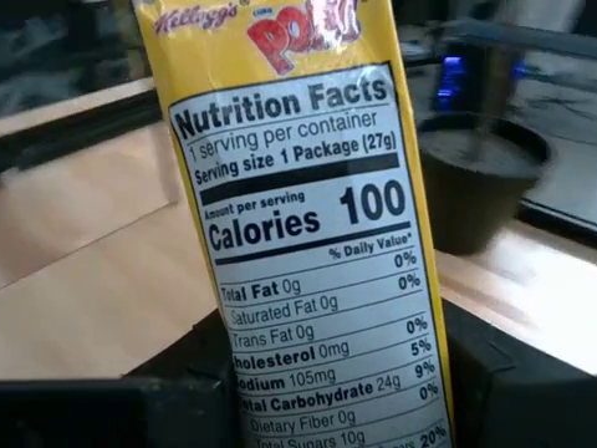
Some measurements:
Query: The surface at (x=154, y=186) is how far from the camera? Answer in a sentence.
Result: The surface at (x=154, y=186) lies at roughly 470 millimeters from the camera.
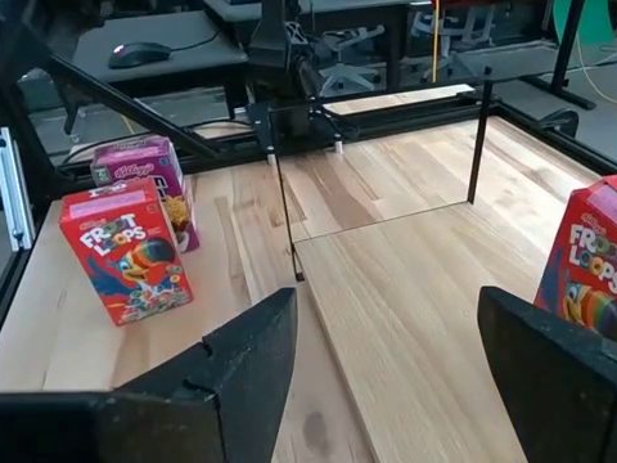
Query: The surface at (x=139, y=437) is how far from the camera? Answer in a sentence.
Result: The surface at (x=139, y=437) lies at roughly 42 millimeters from the camera.
